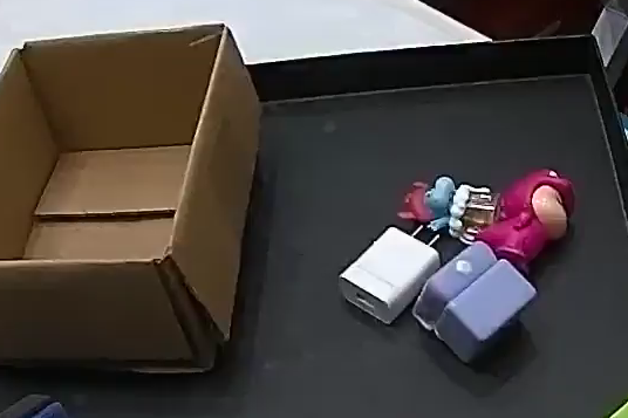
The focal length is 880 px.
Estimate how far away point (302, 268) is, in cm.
53.0
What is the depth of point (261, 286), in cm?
52.4
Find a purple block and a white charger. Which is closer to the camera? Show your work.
Purple block: at (476, 306), depth ≈ 44.5 cm
White charger: at (384, 273), depth ≈ 49.4 cm
Comparison: 44.5 < 49.4
Answer: purple block
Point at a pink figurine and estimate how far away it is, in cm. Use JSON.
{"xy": [534, 212], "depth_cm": 49.6}
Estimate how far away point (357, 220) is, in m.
0.552
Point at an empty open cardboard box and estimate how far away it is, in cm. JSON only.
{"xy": [101, 200], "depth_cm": 58.1}
